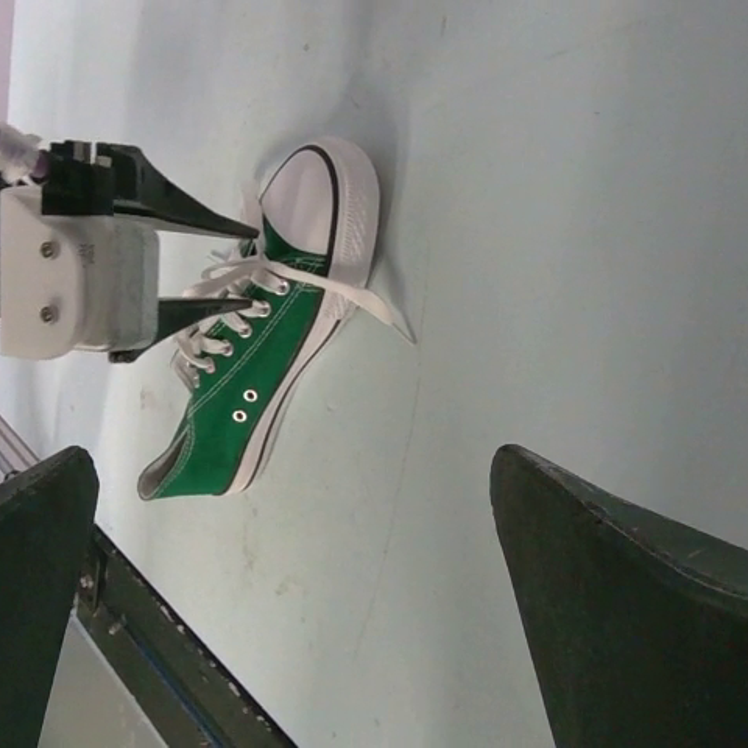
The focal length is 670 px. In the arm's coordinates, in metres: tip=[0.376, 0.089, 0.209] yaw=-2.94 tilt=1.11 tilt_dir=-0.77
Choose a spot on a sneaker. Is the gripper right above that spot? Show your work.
Sneaker: at (299, 271)
Where the gripper would land: (652, 399)
Gap right in the picture: about -0.167 m
Gap up in the picture: about 0.064 m
Picture right, in the arm's axes = (cos(yaw), sin(yaw)) = (cos(-2.94), sin(-2.94)) = (-0.980, -0.200)
Picture up, in the arm's axes = (-sin(yaw), cos(yaw)) = (0.200, -0.980)
Move = gap right * picture right + gap up * picture up = -0.167 * (-0.980, -0.200) + 0.064 * (0.200, -0.980) = (0.176, -0.029) m
Target = tip + move = (0.376, 0.089) + (0.176, -0.029) = (0.552, 0.060) m
Length of the move = sqrt(0.176^2 + (-0.029)^2) = 0.178 m
Lined up (within 0.02 m)? 0.178 >= 0.02, so no
